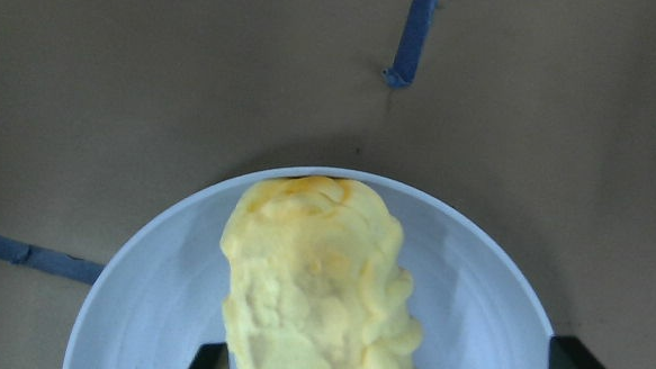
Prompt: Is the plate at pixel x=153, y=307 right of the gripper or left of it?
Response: The plate? left.

